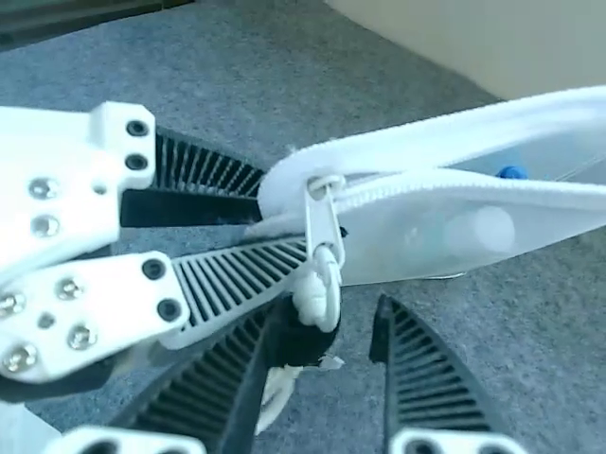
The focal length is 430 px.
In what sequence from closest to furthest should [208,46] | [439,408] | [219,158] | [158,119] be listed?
[439,408]
[219,158]
[158,119]
[208,46]

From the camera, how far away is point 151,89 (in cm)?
45.7

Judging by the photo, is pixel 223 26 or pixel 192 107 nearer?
pixel 192 107

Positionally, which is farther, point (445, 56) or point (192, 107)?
point (445, 56)

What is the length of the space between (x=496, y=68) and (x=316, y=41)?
8.81 inches

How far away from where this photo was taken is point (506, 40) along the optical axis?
1.534 ft

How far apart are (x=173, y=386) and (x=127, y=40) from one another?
0.551 metres

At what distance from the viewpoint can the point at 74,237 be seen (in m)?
0.101

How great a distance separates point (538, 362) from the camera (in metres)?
0.276

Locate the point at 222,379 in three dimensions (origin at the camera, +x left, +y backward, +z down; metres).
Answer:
(0.020, -0.093, 0.033)

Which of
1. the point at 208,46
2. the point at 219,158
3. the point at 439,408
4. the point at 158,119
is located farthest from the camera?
the point at 208,46

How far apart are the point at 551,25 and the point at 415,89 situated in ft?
0.473

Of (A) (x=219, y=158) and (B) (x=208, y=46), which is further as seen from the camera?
(B) (x=208, y=46)

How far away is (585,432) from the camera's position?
0.249m

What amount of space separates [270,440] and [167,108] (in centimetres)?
33.5

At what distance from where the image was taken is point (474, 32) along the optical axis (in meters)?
0.491

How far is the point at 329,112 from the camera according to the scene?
45.0 cm

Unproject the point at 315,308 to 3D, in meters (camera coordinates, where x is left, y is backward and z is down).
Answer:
(0.000, -0.131, 0.025)

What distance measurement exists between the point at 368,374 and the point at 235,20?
0.506 m

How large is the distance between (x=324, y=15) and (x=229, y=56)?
179mm

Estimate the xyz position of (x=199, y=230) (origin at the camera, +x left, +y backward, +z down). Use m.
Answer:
(0.090, -0.334, 0.002)

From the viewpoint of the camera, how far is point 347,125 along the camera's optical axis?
0.436 meters

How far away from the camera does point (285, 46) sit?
54.0 centimetres
